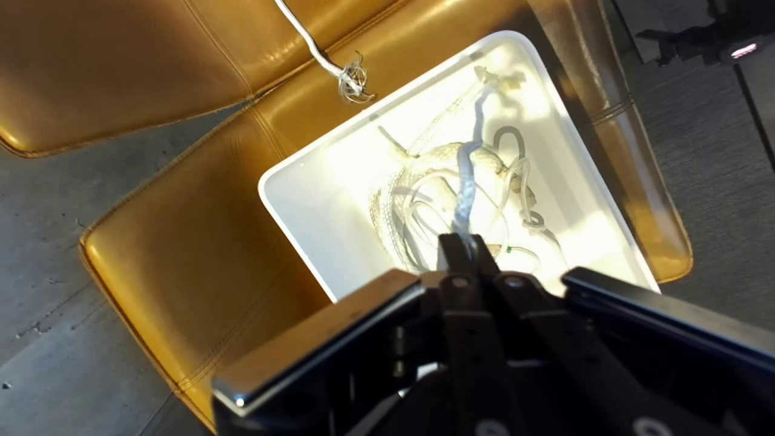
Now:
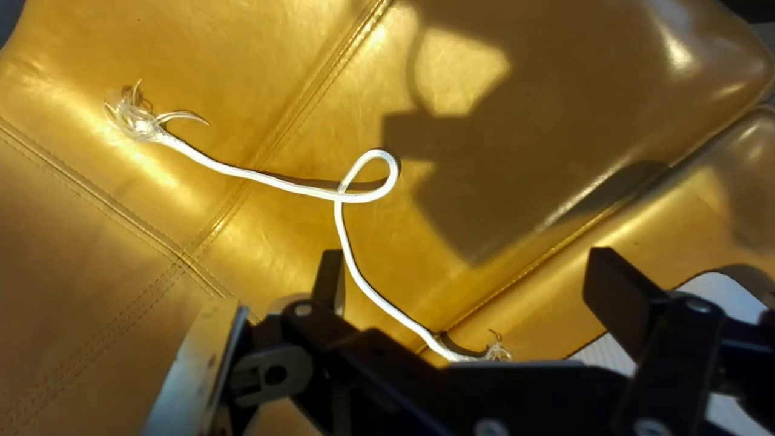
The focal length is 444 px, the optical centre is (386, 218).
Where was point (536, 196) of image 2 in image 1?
out of view
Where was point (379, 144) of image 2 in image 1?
out of view
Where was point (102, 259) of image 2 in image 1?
out of view
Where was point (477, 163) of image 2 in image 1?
out of view
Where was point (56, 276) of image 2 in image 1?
out of view
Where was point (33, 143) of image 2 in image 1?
out of view
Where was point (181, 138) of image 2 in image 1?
out of view
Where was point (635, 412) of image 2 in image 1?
on the gripper
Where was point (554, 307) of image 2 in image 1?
[406, 44]
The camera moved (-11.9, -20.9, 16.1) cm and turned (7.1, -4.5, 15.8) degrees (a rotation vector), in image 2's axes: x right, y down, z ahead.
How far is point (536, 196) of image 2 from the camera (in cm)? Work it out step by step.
In image 1: out of view, so can't triangulate
Depth ≈ 32.9 cm
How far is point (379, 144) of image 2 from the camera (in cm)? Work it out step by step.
In image 1: out of view, so can't triangulate
Depth ≈ 34.1 cm
